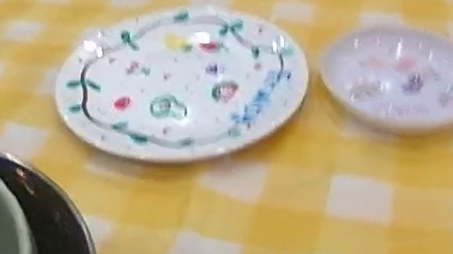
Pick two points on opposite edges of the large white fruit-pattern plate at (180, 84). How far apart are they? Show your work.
Real size ≈ 15.1 cm
Edges: (58, 113), (306, 60)
Size in pixels = √((306 - 58)² + (113 - 60)²) = 254 px
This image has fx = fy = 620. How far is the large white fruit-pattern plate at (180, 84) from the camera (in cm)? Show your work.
Distance = focal length × real size / size in pixels = 620 × 15.1 / 254 = 36.9 cm
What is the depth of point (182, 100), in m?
0.362
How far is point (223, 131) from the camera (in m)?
0.332
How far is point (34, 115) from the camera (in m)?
0.378
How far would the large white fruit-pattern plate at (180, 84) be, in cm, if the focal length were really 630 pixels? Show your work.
Distance = focal length × real size / size in pixels = 630 × 15.1 / 254 = 37.5 cm
